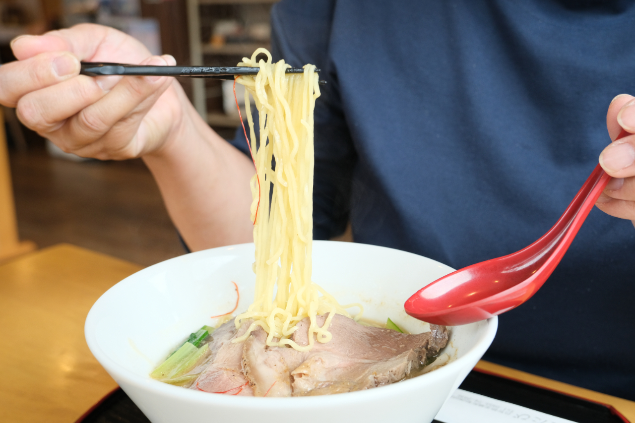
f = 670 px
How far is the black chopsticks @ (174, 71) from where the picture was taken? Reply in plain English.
It's about 32.7 centimetres away.

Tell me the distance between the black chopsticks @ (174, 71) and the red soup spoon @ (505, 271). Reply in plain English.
It's about 19.3 centimetres.

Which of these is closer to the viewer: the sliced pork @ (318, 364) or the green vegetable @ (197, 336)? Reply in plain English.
The sliced pork is nearer.

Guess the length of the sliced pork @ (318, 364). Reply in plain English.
12.5 centimetres or so.

